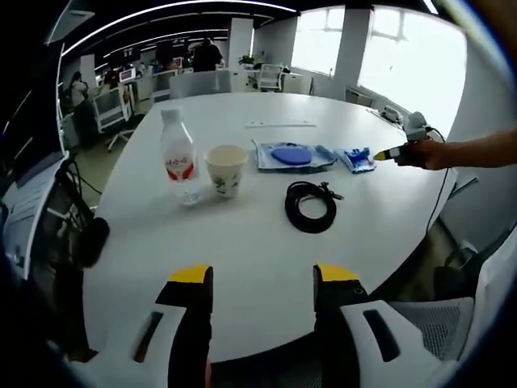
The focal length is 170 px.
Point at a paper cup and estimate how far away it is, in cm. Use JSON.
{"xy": [229, 155], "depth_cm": 30.4}
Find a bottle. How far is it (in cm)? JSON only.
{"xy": [178, 151], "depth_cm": 21.7}
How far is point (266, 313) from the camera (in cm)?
17.9
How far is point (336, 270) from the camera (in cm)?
9.6
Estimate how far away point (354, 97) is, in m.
1.922
